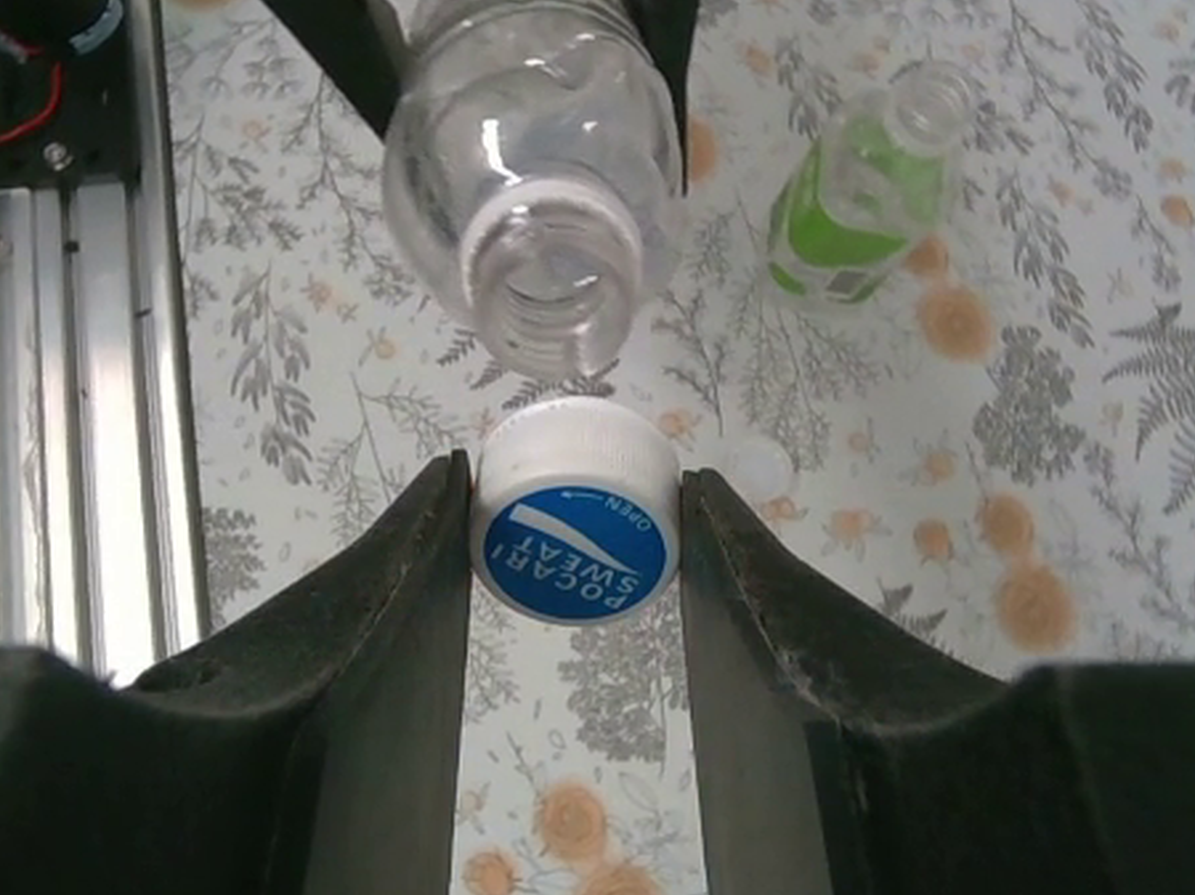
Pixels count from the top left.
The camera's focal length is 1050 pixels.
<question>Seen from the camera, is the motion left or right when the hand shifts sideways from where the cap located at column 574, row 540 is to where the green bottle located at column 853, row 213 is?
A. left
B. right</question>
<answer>B.</answer>
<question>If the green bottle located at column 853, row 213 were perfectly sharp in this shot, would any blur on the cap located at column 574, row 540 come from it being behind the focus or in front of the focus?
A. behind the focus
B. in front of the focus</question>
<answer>B.</answer>
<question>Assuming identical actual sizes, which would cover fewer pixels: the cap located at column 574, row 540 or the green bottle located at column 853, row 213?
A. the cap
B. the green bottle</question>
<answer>B.</answer>
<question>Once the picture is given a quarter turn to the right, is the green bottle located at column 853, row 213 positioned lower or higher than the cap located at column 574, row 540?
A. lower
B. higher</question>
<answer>A.</answer>
